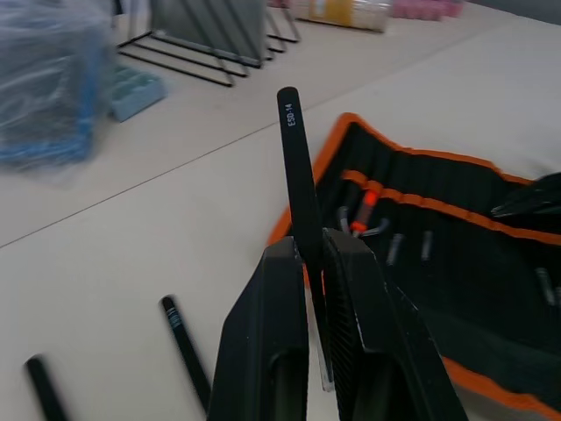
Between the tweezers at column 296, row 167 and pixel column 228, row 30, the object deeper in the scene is pixel column 228, row 30.
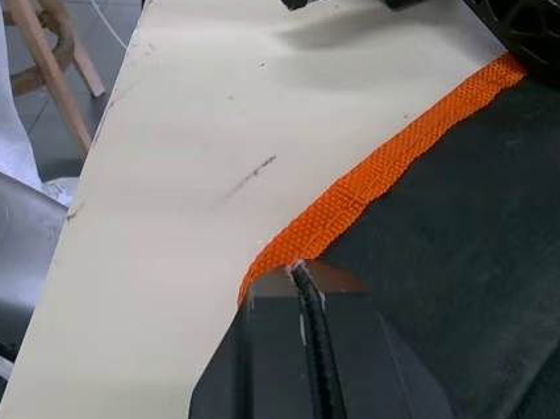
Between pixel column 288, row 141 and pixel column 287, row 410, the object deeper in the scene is pixel column 288, row 141.
